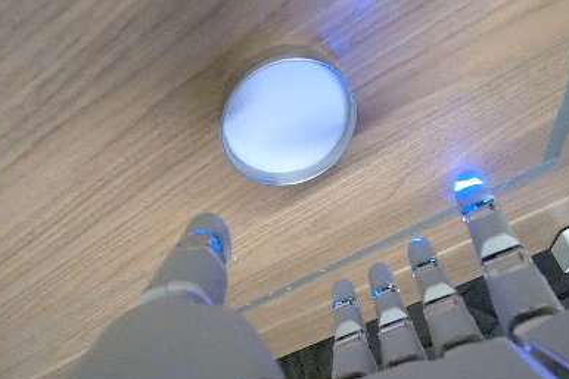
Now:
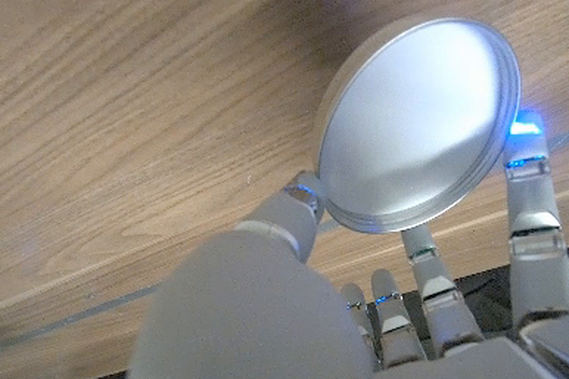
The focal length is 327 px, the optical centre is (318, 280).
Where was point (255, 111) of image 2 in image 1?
[234, 215]
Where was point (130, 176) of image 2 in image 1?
[132, 275]
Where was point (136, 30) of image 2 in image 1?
[131, 185]
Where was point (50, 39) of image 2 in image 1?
[62, 202]
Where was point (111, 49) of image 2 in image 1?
[111, 199]
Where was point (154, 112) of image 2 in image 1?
[149, 231]
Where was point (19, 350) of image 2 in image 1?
out of view
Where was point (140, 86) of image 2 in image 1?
[137, 217]
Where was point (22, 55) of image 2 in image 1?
[40, 215]
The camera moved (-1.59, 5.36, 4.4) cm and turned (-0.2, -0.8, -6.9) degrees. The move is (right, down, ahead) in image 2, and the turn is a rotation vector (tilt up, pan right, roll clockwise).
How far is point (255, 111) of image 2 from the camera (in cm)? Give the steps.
Match in image 1: (234, 215)
Lens distortion: small, but non-square pixels can throw off triangulation
Depth ≈ 24.1 cm
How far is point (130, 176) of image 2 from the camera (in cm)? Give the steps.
Match in image 1: (132, 275)
Lens distortion: small, but non-square pixels can throw off triangulation
Depth ≈ 27.7 cm
